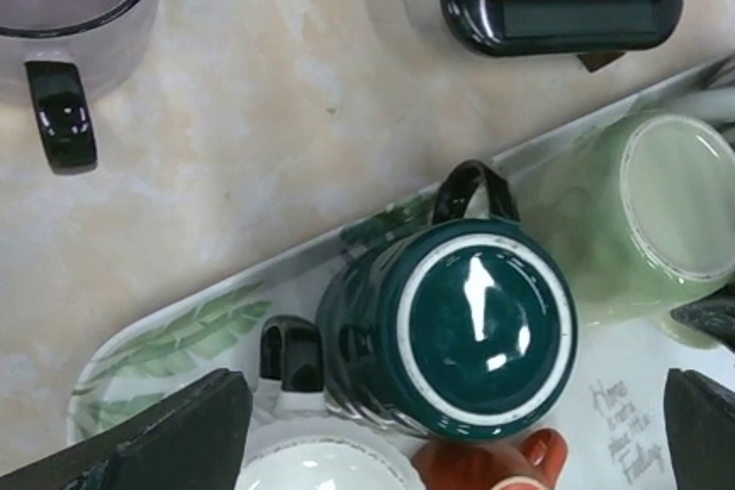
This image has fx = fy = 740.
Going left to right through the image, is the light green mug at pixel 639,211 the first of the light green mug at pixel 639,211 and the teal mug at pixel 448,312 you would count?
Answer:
no
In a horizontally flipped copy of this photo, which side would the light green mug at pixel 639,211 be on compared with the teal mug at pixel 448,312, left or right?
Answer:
left
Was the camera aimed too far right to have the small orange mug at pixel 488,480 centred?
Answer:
no
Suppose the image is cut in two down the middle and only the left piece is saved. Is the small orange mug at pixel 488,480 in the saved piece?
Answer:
no
